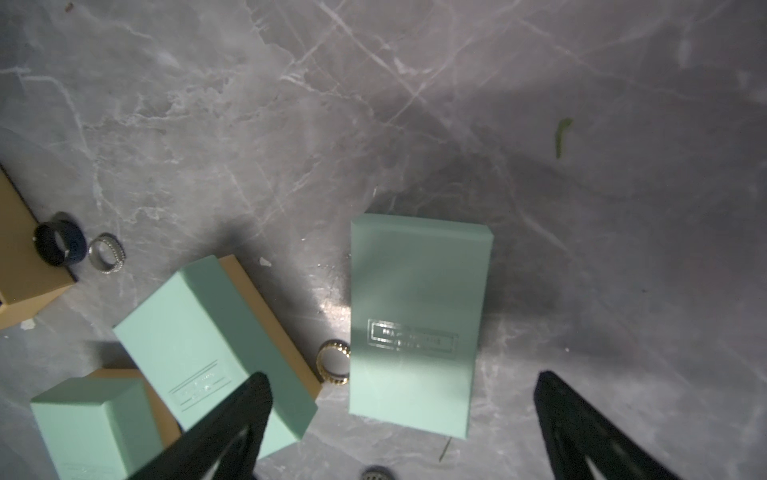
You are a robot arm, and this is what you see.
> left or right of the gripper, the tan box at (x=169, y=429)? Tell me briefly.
I'd say left.
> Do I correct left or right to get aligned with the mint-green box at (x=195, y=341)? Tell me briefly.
Left for the mint-green box at (x=195, y=341).
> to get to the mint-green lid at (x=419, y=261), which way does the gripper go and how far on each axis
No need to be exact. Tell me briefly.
It's 8 mm right, 37 mm up and 20 mm forward.
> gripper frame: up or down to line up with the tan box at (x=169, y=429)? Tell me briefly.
Shift down.
